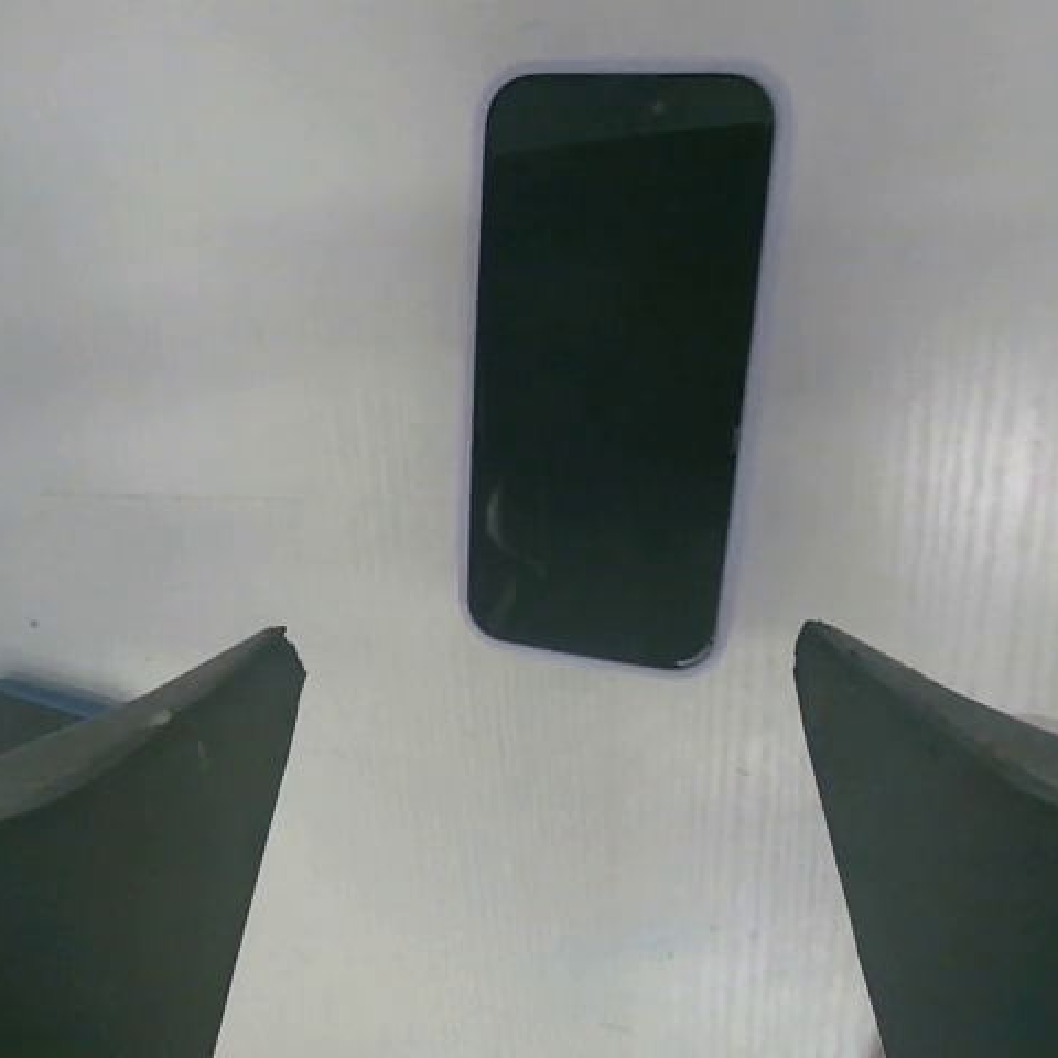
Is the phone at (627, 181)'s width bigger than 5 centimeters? yes
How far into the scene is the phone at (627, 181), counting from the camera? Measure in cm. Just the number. 20.5
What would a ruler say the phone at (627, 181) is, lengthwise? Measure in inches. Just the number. 5.8
